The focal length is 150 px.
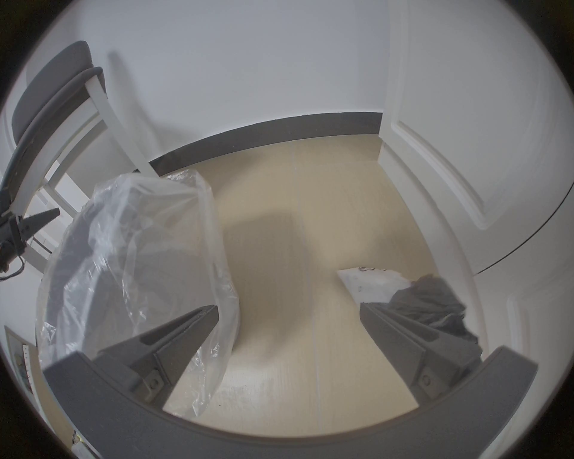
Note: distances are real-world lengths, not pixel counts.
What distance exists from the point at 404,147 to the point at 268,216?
1.151ft

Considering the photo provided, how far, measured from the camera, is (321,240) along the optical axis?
31.0cm

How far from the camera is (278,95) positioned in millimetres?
399

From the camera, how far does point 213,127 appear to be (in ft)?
1.53

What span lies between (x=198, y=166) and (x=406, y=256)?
75.1 centimetres

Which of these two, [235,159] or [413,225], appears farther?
[235,159]

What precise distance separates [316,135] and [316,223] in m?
0.39

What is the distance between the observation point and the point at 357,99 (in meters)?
0.40

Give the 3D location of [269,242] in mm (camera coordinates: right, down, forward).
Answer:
(-37, 27, 325)

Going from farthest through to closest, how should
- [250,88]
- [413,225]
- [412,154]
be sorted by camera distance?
[250,88], [413,225], [412,154]

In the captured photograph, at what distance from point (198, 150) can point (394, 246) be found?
729 mm

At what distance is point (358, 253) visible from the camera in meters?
0.28

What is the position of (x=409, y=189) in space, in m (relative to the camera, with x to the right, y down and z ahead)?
(0.291, -0.095, 0.301)

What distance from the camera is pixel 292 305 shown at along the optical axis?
25.0 centimetres

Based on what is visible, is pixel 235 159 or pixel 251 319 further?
pixel 235 159

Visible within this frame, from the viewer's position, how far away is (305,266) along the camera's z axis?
28.6 cm

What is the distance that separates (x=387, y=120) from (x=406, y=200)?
204mm

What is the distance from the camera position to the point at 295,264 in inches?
11.46

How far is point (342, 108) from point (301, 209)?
0.41 metres

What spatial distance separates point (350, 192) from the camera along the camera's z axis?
0.37 m

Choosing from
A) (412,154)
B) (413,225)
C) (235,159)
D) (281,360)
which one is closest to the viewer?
(281,360)

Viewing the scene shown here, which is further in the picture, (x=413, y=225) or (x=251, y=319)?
(x=413, y=225)

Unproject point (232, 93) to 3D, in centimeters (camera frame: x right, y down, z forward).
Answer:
(-17.6, -43.8, 37.8)
